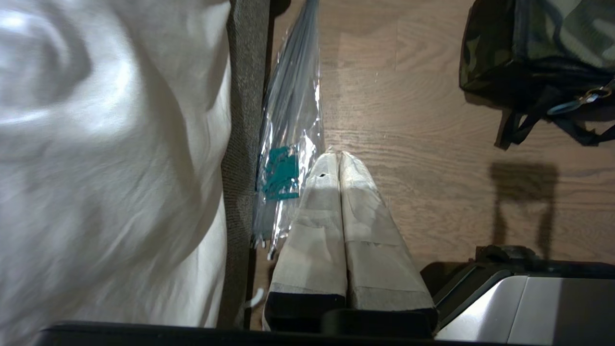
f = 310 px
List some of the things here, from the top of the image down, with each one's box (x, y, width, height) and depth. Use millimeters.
camouflage bag: [459, 0, 156, 146]; 465 mm
clear plastic bag: [253, 0, 71, 258]; 580 mm
white bedding: [0, 0, 230, 345]; 149 mm

